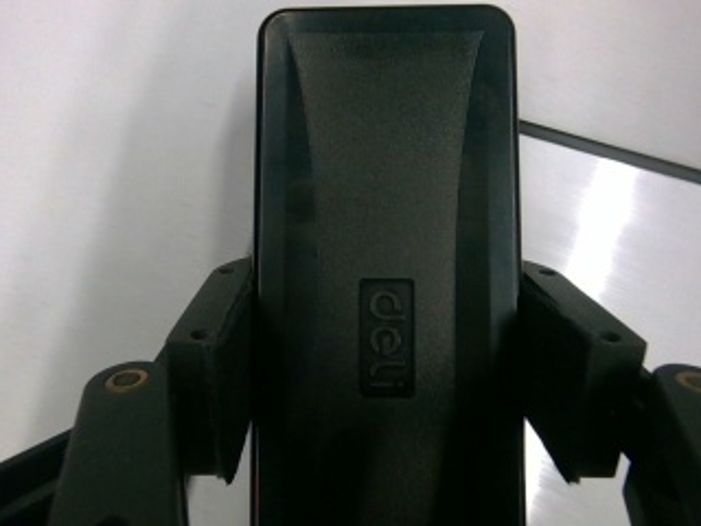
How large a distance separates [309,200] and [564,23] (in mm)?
94

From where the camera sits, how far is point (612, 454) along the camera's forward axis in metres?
0.069

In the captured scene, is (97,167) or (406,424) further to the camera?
(97,167)

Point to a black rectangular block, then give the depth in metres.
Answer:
(384,165), 0.080 metres

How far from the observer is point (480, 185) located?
0.080 metres

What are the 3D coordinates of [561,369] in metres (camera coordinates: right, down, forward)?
(0.031, 0.016, 0.071)

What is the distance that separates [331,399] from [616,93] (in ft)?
0.355

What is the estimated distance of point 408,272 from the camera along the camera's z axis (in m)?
0.079

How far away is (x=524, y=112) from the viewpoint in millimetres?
125

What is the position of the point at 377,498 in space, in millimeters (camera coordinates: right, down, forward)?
(4, 38, 77)

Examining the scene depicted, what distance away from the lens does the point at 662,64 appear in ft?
0.405

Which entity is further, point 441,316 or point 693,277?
point 693,277

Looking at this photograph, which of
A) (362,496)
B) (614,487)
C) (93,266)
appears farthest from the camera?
(93,266)

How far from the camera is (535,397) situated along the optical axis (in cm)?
7.8

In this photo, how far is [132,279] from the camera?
13.0cm

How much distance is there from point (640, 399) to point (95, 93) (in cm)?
14.7

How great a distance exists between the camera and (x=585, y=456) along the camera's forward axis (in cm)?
6.9
